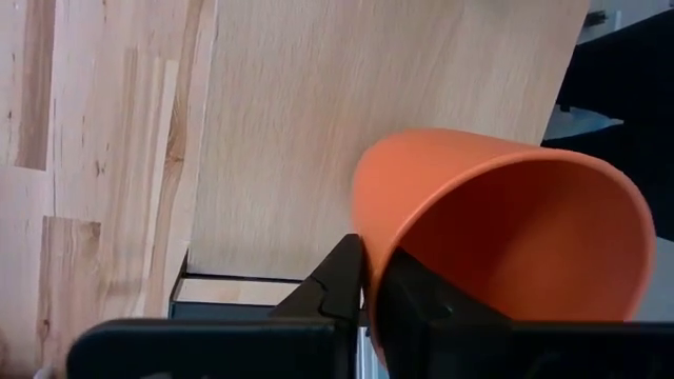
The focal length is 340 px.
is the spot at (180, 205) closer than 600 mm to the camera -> yes
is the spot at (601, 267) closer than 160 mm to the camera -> yes
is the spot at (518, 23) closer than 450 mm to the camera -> yes
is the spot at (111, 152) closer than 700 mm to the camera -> yes
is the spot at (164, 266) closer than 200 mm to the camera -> no
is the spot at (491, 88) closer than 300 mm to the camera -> yes
